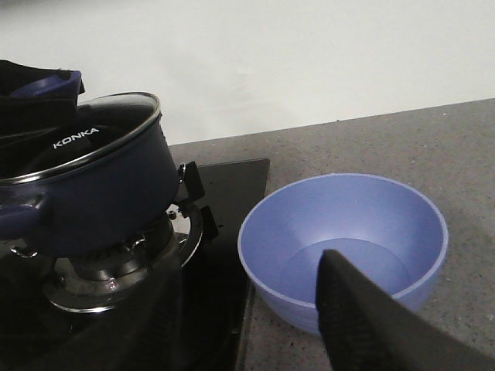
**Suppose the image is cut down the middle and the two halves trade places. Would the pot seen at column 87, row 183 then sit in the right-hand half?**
yes

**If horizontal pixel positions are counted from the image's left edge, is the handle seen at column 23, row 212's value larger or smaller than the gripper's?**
smaller

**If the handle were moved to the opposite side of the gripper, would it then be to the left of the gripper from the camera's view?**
no

